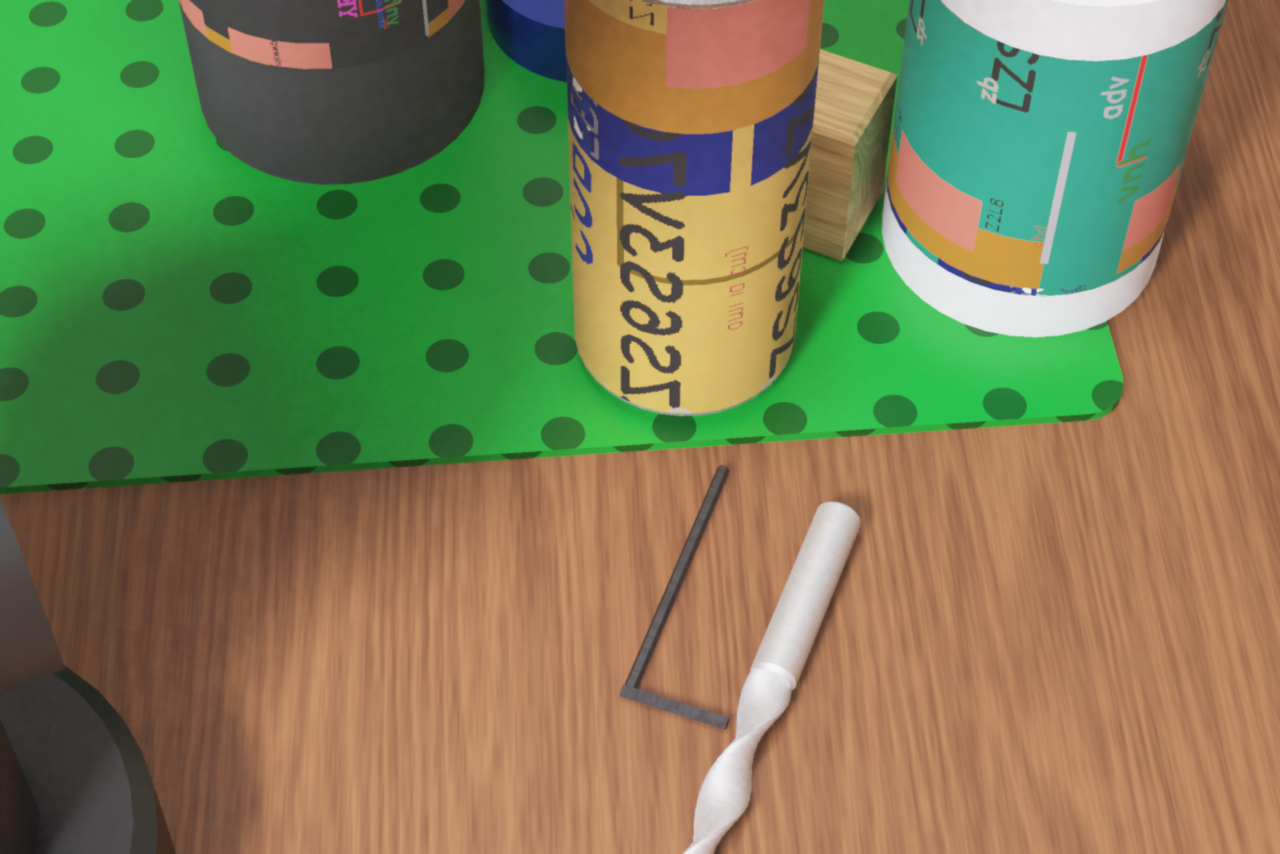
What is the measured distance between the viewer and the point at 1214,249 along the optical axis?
0.566 m

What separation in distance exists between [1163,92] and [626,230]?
121mm

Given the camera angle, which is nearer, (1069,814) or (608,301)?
(1069,814)

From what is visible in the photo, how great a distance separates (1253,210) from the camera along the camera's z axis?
574 millimetres

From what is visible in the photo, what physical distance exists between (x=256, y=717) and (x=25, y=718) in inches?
2.21

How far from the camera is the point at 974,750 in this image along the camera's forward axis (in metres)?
0.477

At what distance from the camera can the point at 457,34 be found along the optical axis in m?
0.562

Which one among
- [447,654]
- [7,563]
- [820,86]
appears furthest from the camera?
[820,86]

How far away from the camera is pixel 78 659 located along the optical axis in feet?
1.610

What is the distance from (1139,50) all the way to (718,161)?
9.4 centimetres

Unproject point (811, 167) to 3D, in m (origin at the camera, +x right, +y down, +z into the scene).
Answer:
(0.041, -0.062, 0.538)

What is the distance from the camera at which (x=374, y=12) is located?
1.752 feet

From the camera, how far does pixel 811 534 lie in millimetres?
501

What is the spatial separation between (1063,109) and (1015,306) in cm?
6.5

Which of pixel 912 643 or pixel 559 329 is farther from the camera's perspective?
pixel 559 329

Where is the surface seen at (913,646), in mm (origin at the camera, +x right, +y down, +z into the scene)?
(60, 48, 493)

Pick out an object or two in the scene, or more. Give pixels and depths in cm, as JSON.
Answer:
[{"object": "hex key", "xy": [664, 612], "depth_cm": 49.5}]

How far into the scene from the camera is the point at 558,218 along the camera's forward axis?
22.38 inches
